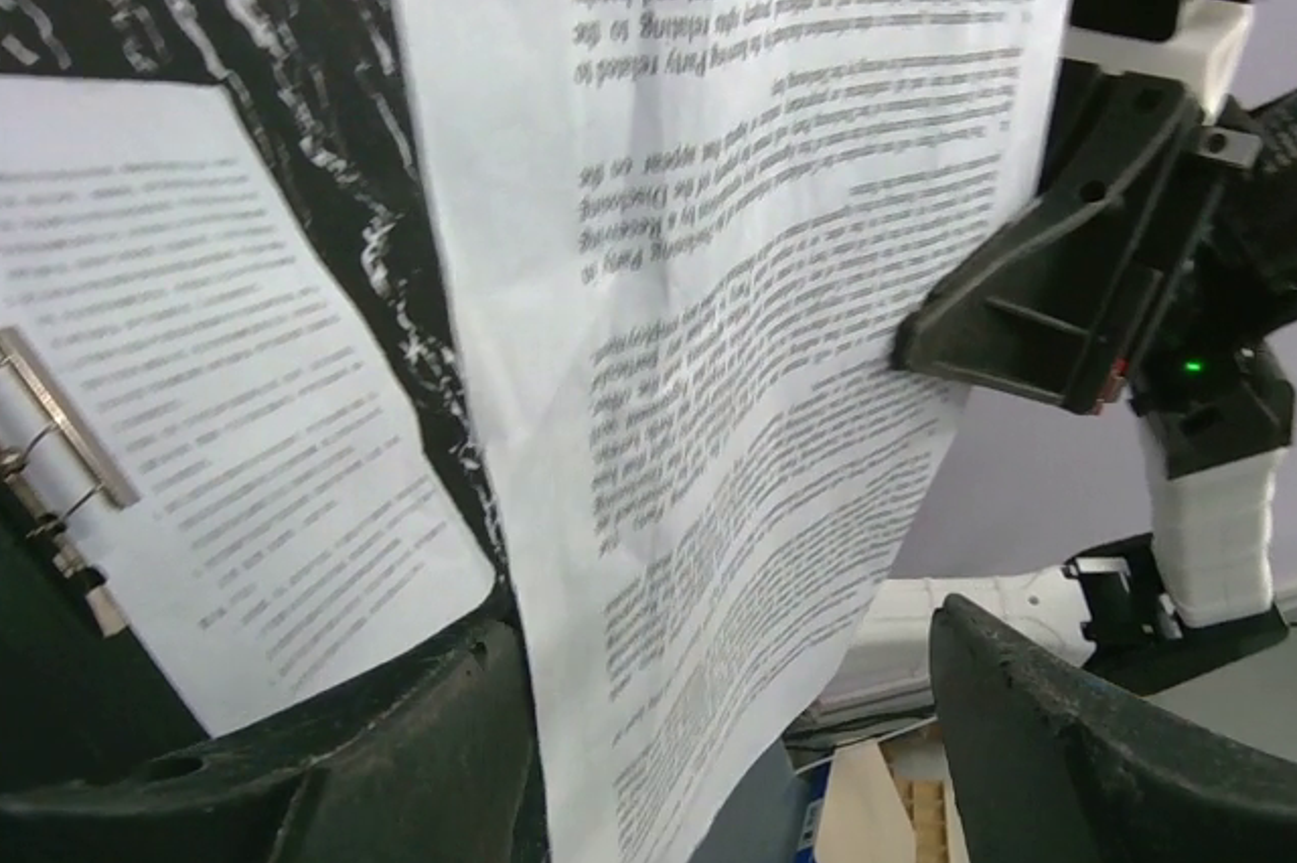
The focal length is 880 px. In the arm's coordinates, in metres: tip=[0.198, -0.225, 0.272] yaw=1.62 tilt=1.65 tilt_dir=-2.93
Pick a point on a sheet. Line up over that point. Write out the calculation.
Sheet: at (104, 236)
Going straight down, the gripper lands at: (594, 641)
Error right in the image ≈ -0.076 m
Error up in the image ≈ 0.235 m
Image right, in the arm's axes = (cos(yaw), sin(yaw)) = (cos(1.62), sin(1.62)) = (-0.049, 0.999)
Image up, in the arm's axes = (-sin(yaw), cos(yaw)) = (-0.999, -0.049)
Move = error right * image right + error up * image up = -0.076 * (-0.049, 0.999) + 0.235 * (-0.999, -0.049) = (-0.231, -0.087) m
New position = tip + move = (0.198, -0.225) + (-0.231, -0.087) = (-0.033, -0.312) m
Distance to move = sqrt((-0.231)^2 + (-0.087)^2) = 0.247 m
Already lined up (within 0.02 m)? 0.247 >= 0.02, so no
